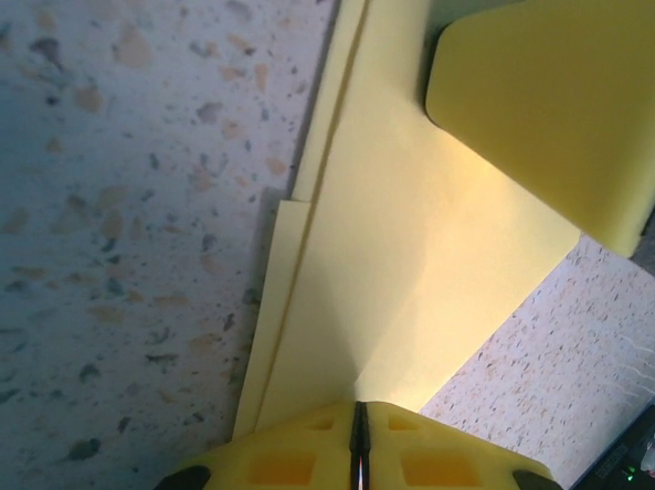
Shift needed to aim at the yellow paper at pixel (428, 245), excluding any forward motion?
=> For the TCP to aim directly at the yellow paper at pixel (428, 245), the required in-plane correction is 1.4 centimeters to the right and 3.5 centimeters up.
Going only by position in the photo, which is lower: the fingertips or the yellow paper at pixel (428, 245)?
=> In the photo, the fingertips appear lower than the yellow paper at pixel (428, 245).
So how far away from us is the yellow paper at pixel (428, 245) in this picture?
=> The camera sees the yellow paper at pixel (428, 245) at a depth of 9.0 centimeters.
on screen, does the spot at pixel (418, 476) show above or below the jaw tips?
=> In the picture, the spot at pixel (418, 476) is below the jaw tips.
